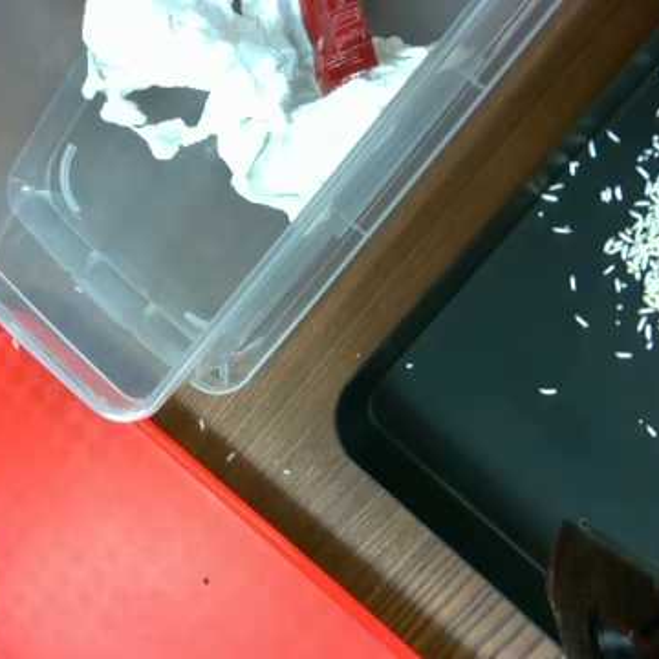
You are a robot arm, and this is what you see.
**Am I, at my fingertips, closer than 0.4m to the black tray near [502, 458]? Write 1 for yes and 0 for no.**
1

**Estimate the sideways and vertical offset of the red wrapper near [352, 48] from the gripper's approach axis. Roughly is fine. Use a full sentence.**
In the gripper's frame, pointing the fingers straight at the red wrapper near [352, 48] calls for a shift of 4cm to the right and 7cm up.

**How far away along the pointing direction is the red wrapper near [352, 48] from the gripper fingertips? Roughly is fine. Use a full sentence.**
Ignoring sideways offset, the red wrapper near [352, 48] is ahead of the fingertips along the gripper's pointing direction by 21cm.

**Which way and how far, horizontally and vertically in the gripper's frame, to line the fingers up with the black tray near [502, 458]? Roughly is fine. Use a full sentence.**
To center the black tray near [502, 458] on the tool axis, the gripper moves 11cm to the right and 10cm down.

